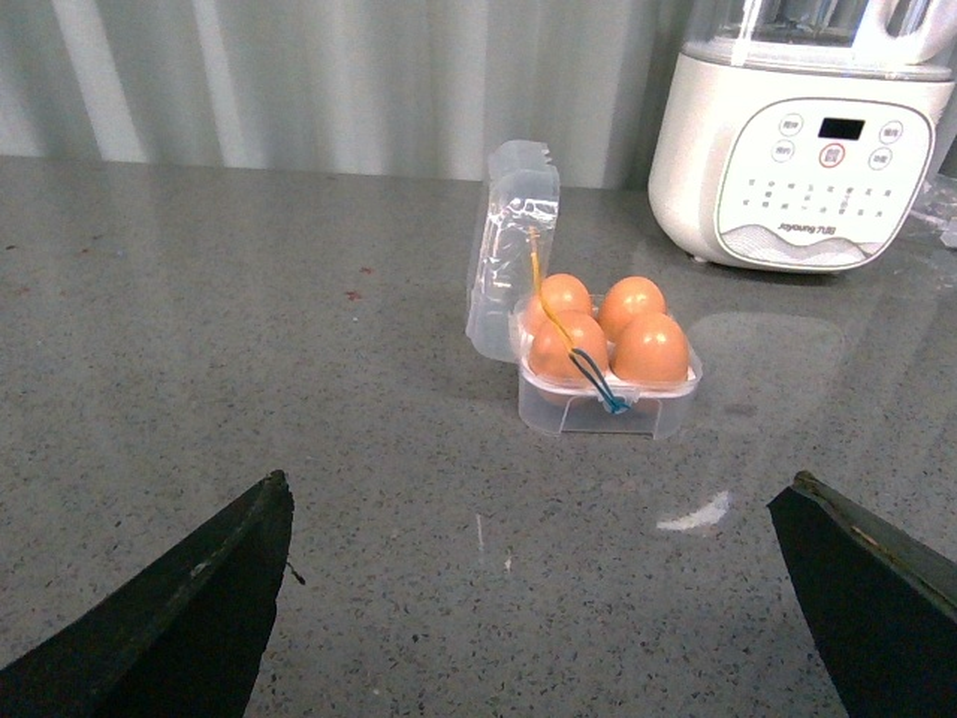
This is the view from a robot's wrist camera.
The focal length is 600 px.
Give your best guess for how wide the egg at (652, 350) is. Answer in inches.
Maybe 1.5 inches.
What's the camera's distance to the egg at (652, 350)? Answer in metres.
Looks like 0.313 metres.
